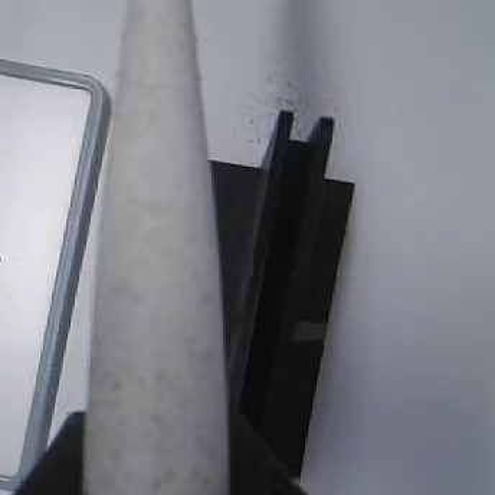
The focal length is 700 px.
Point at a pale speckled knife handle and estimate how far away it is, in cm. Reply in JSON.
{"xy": [156, 446], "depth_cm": 8.6}
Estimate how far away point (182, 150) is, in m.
0.097
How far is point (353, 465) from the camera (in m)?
0.371
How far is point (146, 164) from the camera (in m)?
0.096
